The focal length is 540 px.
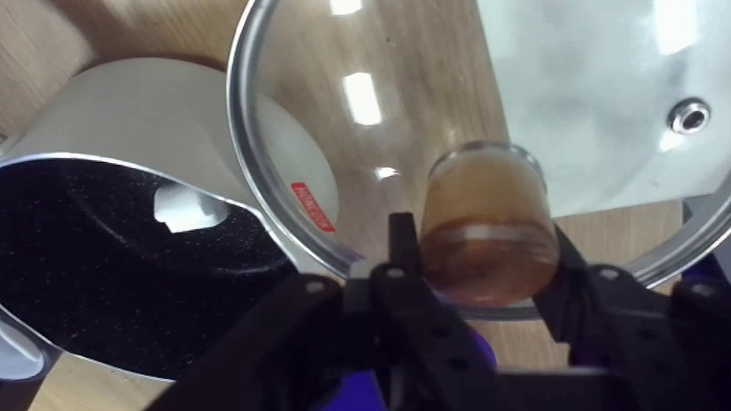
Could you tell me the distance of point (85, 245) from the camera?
1.092 feet

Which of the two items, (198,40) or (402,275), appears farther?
(198,40)

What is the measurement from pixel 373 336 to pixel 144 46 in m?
0.210

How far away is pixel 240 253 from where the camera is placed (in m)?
0.355

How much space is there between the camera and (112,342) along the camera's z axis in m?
0.326

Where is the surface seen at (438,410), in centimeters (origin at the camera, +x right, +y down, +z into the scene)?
(1.1, 3.0, 8.0)

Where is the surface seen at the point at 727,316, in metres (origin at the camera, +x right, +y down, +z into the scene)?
(0.074, 0.023, 0.109)

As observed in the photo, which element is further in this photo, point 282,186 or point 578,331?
point 282,186

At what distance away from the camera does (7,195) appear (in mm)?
275

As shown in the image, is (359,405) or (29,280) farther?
(359,405)

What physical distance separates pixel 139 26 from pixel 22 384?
291 mm

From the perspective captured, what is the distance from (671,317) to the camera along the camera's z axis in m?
0.106

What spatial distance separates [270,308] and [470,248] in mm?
52

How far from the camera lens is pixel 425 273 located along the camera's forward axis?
0.144 metres

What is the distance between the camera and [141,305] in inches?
13.58

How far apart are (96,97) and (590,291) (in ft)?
0.682

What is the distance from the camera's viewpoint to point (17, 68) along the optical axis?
11.06 inches
